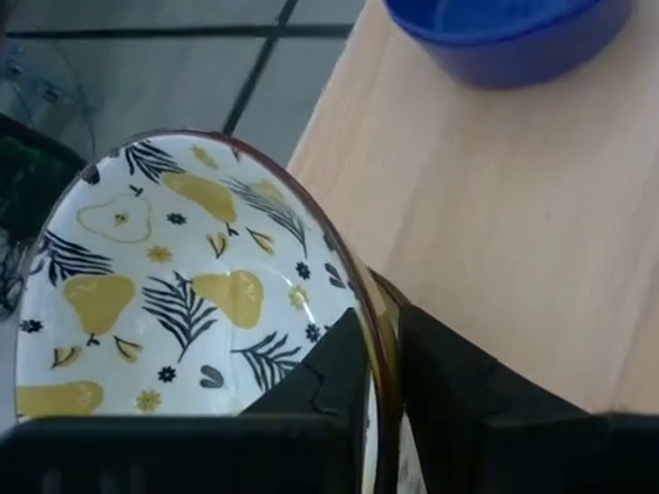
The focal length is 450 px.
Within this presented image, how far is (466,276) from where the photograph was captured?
197 millimetres

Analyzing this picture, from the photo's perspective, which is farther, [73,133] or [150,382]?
[73,133]

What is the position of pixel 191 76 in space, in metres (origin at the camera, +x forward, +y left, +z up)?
(2.246, 0.688, 0.854)

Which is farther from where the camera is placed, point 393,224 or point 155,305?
point 393,224

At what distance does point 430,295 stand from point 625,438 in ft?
0.559

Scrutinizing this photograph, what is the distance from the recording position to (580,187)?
185 mm

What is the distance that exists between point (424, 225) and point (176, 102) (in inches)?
89.61

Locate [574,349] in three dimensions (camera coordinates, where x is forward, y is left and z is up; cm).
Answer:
(16.5, -9.4, -3.9)

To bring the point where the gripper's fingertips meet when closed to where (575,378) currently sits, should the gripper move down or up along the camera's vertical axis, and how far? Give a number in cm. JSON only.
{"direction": "down", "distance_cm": 2.9}

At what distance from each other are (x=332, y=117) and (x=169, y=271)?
0.524 ft

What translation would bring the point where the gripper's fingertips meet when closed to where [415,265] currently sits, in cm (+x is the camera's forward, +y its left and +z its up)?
(10.3, -2.7, 1.1)

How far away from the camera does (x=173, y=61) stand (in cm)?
239.1

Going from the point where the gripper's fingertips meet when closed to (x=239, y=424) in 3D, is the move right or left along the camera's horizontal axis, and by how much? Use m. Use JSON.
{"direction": "left", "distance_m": 0.021}

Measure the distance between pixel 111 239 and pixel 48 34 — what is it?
426.7 cm

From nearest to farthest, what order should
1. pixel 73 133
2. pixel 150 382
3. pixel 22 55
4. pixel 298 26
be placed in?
pixel 150 382 → pixel 298 26 → pixel 73 133 → pixel 22 55

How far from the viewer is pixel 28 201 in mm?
2531

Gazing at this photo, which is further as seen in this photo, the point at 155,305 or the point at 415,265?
the point at 415,265

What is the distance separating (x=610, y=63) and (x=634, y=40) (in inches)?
0.56

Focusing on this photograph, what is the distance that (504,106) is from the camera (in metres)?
0.217

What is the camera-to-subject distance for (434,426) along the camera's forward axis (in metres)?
0.077

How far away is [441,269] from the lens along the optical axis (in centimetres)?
20.4

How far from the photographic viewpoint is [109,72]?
274.7 cm

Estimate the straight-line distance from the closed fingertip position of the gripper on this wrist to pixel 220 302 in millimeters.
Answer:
72

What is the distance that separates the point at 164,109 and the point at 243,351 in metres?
2.376

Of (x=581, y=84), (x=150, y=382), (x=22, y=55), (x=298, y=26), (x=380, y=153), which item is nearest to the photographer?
(x=150, y=382)

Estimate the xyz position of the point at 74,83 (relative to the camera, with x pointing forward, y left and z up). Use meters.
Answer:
(2.950, 1.661, 1.071)

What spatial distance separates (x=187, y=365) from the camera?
161 mm
